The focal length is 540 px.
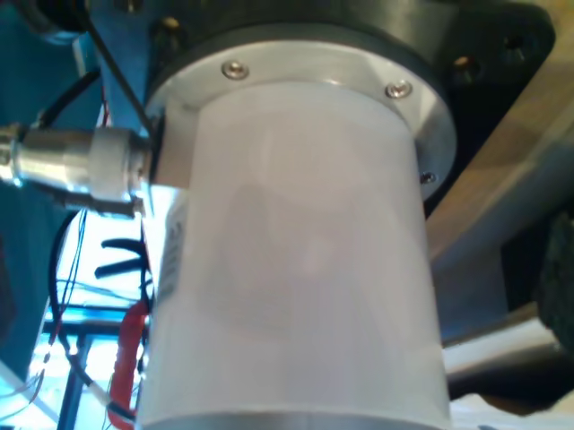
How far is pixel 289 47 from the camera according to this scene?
6.23 inches

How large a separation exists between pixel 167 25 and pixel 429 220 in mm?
163

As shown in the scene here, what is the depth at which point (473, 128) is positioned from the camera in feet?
0.655

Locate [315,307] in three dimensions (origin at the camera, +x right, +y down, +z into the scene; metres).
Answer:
(0.007, 0.022, 0.133)

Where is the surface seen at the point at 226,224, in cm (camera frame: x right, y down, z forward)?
(-1.6, 0.2, 14.8)

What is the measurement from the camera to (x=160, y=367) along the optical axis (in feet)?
0.465

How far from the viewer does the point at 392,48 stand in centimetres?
16.5

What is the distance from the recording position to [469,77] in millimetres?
179

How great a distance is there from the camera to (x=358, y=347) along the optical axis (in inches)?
5.16

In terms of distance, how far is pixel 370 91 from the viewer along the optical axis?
172 millimetres

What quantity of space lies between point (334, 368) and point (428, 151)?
10.0 centimetres

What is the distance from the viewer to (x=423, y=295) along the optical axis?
6.06 inches

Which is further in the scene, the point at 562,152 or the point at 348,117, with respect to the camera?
the point at 562,152

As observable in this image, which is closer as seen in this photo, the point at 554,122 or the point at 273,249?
the point at 273,249

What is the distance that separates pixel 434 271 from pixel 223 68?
0.205m

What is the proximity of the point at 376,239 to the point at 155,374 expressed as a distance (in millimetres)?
68

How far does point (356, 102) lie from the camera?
0.559ft

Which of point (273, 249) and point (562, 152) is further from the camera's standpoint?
point (562, 152)

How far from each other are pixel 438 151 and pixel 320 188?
67 millimetres

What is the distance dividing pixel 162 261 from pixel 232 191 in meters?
0.033

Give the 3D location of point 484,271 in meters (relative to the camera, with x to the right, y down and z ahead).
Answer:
(0.115, 0.031, 0.317)
